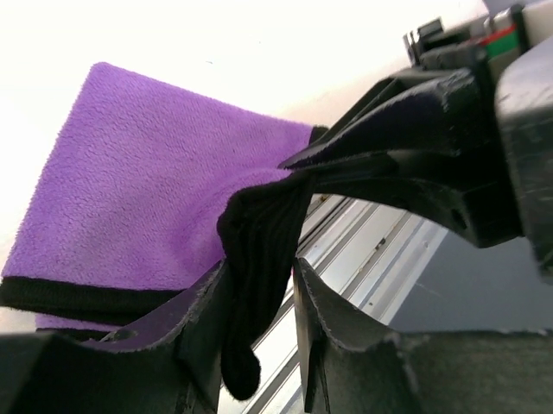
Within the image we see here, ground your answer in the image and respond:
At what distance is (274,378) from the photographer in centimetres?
20.8

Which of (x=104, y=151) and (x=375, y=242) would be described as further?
(x=375, y=242)

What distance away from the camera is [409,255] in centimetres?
29.1

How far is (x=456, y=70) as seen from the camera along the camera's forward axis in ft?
0.33

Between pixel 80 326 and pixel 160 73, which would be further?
pixel 160 73

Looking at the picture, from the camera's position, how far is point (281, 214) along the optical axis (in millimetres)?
160

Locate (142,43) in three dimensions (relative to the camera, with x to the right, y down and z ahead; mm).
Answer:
(-91, -108, 217)

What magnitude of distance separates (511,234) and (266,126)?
150 millimetres

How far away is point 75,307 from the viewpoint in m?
0.15

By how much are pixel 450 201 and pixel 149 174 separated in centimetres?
14.4

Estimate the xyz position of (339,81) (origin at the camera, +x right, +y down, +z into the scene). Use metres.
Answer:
(0.051, -0.116, 0.303)

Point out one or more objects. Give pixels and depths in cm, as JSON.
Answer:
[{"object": "purple towel", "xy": [147, 203], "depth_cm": 17.5}]

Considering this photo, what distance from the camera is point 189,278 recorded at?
0.18 metres

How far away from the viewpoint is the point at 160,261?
17.2cm

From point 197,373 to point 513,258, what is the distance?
415 mm

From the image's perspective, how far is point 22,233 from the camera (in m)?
0.14

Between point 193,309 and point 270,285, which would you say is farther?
point 270,285

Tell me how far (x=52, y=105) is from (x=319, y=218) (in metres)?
0.18
